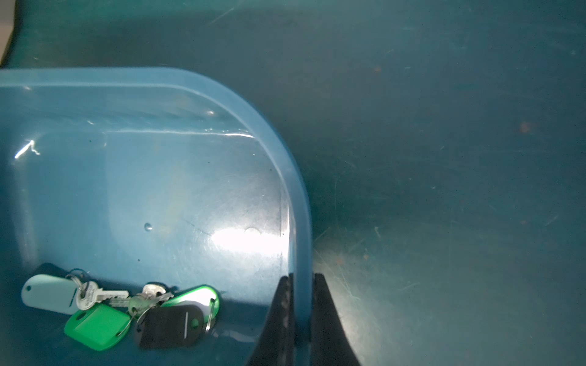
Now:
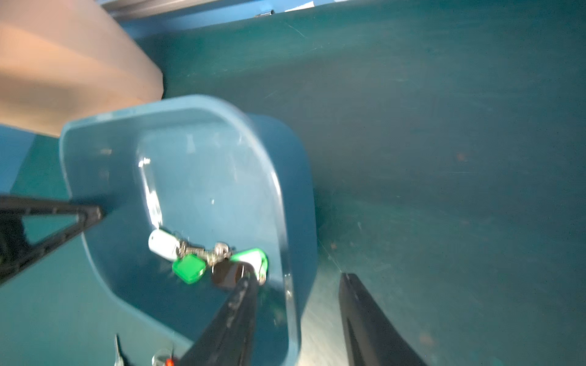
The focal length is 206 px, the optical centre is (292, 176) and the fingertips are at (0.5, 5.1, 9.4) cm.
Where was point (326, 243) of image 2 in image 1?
[329, 257]
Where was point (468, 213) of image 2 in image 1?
[528, 209]
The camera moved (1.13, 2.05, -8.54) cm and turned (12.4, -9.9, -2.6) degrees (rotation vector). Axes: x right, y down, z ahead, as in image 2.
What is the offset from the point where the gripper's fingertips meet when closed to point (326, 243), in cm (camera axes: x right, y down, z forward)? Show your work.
In image 1: (329, 257)
Lens distortion: small
Without the rotation = (329, 257) rotated by (-12.4, 9.9, 2.6) degrees = (369, 323)
Parallax in y = 323 - 243 = 80 px
Pixels from centre = 323 - 176 = 147 px
Depth = (focal length * move down - pixels from centre * move ahead) / parallax = (206 * 2.05 - 147 * (-8.54)) / 80 = (422.3 - (-1255.38)) / 80 = 1677.68 / 80 = 21.0 cm
Right of the camera ~ 3.5 cm
Down from the camera ~ 6.4 cm
Offset = (right, down, depth) - fingertips = (3.5, 6.4, 21.0) - (0.5, 5.1, 9.4) = (3.0, 1.3, 11.6) cm
Between the fingers? no
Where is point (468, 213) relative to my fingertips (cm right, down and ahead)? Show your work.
In image 1: (528, 209)
Lens distortion: small
Without the rotation = (528, 209) rotated by (-12.4, 9.9, 2.6) degrees = (655, 290)
Parallax in x = 655 - 468 = 187 px
Pixels from centre = 655 - 292 = 363 px
Depth = (focal length * move right - pixels from centre * move ahead) / parallax = (206 * 1.13 - 363 * (-8.54)) / 187 = (232.78 - (-3100.02)) / 187 = 3332.8 / 187 = 17.8 cm
Right of the camera ~ 15.3 cm
Down from the camera ~ 3.0 cm
Offset = (right, down, depth) - fingertips = (15.3, 3.0, 17.8) - (0.5, 5.1, 9.4) = (14.8, -2.1, 8.4) cm
Between the fingers? no
